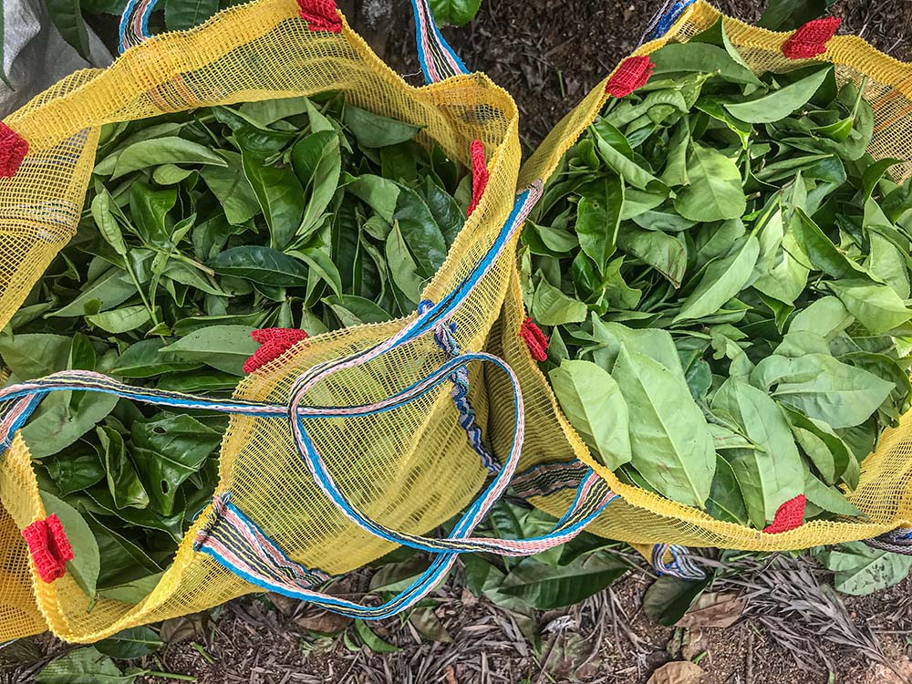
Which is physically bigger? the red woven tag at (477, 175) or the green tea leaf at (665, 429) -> the green tea leaf
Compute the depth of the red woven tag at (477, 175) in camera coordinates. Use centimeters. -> 72.0 centimetres
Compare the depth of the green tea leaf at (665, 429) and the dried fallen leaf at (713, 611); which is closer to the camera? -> the green tea leaf
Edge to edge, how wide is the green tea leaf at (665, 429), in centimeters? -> 5.3 centimetres
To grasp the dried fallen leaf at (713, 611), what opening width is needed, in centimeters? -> 3.4 centimetres
